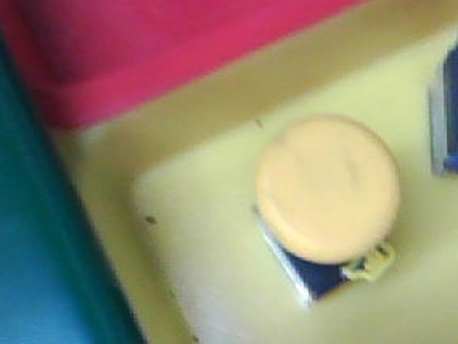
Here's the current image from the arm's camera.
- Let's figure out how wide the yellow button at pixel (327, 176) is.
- 3.6 centimetres wide.
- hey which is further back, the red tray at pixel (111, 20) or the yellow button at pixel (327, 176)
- The red tray is further.
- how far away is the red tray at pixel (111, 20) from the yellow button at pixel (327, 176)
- 13.0 centimetres
